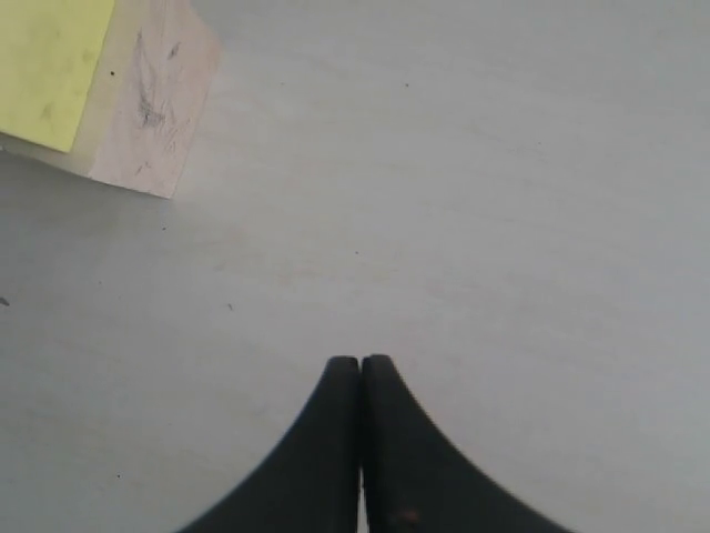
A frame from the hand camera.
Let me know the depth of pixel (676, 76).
26.2cm or so.
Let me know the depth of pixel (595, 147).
26.3cm or so.
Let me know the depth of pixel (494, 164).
26.5cm or so.
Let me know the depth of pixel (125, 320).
27.2cm or so.
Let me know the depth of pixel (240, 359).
26.9cm or so.
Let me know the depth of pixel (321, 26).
26.9cm or so.
